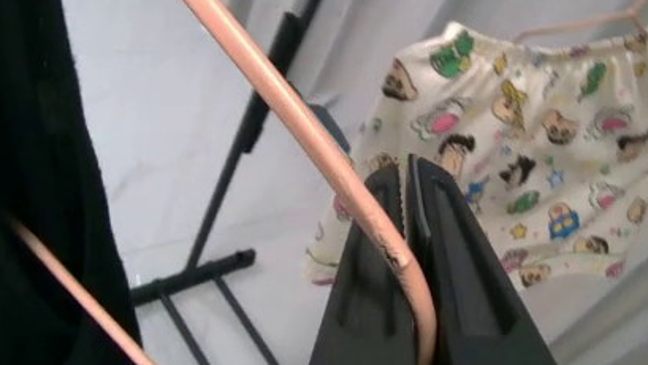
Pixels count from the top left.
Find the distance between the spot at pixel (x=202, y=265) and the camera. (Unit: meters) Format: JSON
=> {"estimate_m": 1.27}
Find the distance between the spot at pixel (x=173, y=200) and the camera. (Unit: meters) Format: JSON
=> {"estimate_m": 1.42}
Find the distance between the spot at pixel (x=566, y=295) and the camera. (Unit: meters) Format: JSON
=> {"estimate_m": 1.29}
